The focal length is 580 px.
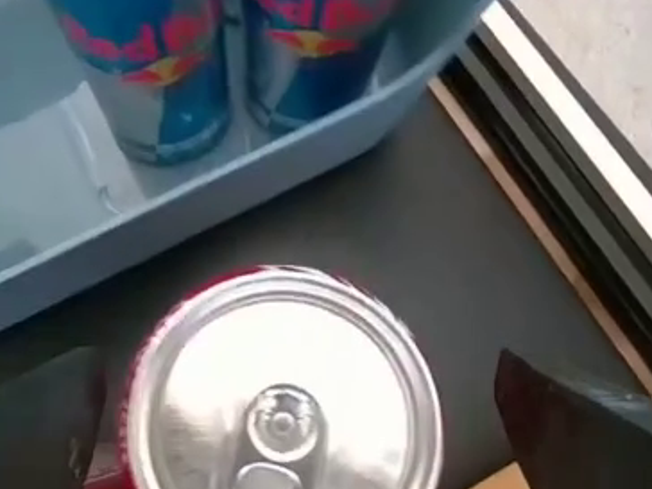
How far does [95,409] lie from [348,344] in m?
0.047

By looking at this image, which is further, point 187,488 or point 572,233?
point 572,233

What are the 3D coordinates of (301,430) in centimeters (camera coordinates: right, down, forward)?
(-0.4, 3.3, 10.1)

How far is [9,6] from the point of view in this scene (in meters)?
0.251

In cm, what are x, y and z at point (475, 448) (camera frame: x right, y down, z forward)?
(5.4, 7.5, 21.6)

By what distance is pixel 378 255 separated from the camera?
23.5 cm

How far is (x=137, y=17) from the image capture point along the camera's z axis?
0.151 m

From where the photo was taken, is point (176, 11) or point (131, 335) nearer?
point (176, 11)

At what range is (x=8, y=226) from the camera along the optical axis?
0.219 meters

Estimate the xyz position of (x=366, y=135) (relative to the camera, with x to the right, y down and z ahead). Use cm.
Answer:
(1.3, -3.7, 20.5)

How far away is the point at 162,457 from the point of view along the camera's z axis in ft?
0.319

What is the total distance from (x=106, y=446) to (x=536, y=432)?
0.156m

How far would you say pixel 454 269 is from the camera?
23.7cm

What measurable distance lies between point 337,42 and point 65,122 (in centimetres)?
12.5

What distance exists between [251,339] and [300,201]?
13.7 centimetres

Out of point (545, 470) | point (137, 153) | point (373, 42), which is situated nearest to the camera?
point (545, 470)

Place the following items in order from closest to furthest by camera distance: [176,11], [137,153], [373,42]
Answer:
[176,11] → [373,42] → [137,153]

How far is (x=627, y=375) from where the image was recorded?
9.07 inches

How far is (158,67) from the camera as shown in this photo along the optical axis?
0.171 meters

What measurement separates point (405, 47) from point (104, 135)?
0.124 metres

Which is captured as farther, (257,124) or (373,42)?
(257,124)

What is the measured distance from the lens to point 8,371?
206 millimetres

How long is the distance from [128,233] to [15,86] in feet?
0.418
